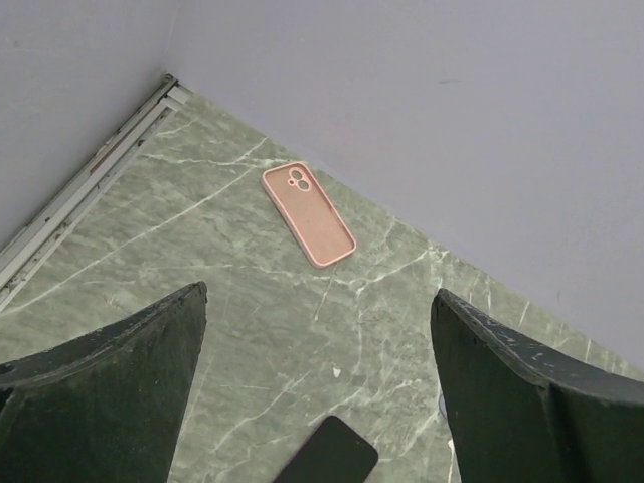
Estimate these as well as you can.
Prompt: So how far away from us is the point at (424, 195) in this picture (centimeters)?
Response: 63.6 centimeters

Prompt: Distance of the point at (92, 380) from the lens (centimeters)?
Response: 8.0 centimeters

Prompt: camera-to-point at (390, 106) minus camera-to-point at (126, 248) (centimeters)?
Response: 8.2 centimeters

Prompt: Could you estimate how far the point at (265, 22) is from the camera (centimeters)?
Response: 51.6 centimeters

Prompt: Which one's further back, the point at (624, 264) or the point at (17, 443)?
Response: the point at (624, 264)

